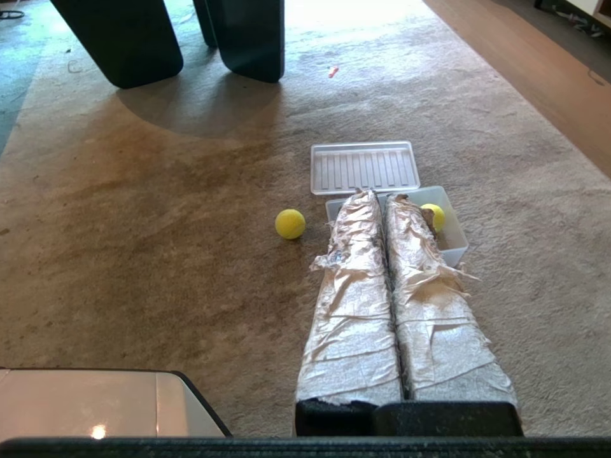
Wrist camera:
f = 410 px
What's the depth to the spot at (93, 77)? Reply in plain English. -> The camera sees the spot at (93, 77) at a depth of 58.7 inches.
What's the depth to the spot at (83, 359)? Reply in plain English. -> The camera sees the spot at (83, 359) at a depth of 31.7 inches.
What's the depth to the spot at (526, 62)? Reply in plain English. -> The camera sees the spot at (526, 62) at a depth of 52.7 inches.
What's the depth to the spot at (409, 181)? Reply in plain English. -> The camera sees the spot at (409, 181) at a depth of 39.6 inches.
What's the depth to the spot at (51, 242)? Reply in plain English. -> The camera sees the spot at (51, 242) at a depth of 39.5 inches.
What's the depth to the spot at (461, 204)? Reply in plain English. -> The camera sees the spot at (461, 204) at a depth of 37.5 inches.
